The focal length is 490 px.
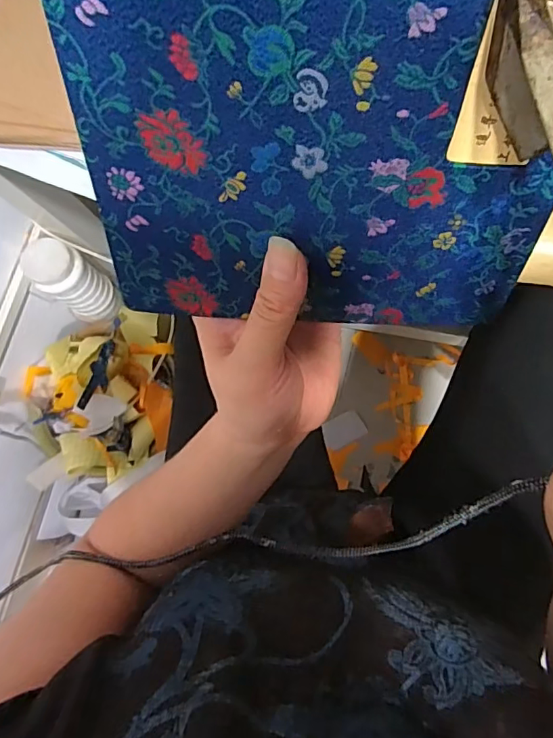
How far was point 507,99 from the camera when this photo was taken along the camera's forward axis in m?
0.143

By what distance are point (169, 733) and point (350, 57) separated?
264 millimetres

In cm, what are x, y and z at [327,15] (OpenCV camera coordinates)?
(1.6, -10.3, 13.4)

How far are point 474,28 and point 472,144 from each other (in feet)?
0.127

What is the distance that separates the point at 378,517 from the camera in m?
0.443

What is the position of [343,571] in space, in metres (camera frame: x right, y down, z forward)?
(0.046, 0.125, 0.320)

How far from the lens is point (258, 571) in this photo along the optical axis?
317mm

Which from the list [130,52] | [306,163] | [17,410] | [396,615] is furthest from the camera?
[17,410]

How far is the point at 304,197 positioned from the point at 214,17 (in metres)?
0.065

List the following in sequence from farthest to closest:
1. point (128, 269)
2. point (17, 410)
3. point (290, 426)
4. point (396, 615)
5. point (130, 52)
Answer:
point (17, 410), point (396, 615), point (290, 426), point (128, 269), point (130, 52)

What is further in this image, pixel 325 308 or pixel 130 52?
pixel 325 308

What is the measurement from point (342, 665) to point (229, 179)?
0.248 m

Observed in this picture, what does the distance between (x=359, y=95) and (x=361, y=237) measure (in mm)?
58

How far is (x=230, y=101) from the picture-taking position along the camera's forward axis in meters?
0.157

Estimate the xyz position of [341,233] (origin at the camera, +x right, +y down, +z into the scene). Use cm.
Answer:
(2.8, -5.6, 19.6)

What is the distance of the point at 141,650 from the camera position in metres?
0.266

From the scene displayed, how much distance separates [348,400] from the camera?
43.46 inches

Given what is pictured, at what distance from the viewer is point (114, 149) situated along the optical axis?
0.573 ft

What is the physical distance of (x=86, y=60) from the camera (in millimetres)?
152

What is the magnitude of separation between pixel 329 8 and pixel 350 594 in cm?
29.4

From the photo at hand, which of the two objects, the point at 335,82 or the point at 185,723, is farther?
the point at 185,723

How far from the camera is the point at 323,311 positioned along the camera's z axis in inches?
9.06

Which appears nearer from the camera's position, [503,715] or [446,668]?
[503,715]
